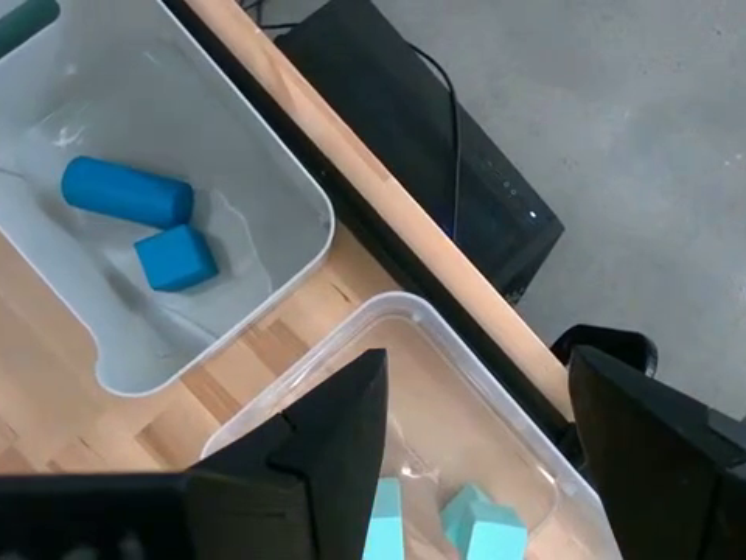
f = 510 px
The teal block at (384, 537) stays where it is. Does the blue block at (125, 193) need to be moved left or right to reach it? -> right
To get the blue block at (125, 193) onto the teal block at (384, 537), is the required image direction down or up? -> down
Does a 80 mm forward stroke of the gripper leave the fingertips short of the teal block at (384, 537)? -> yes
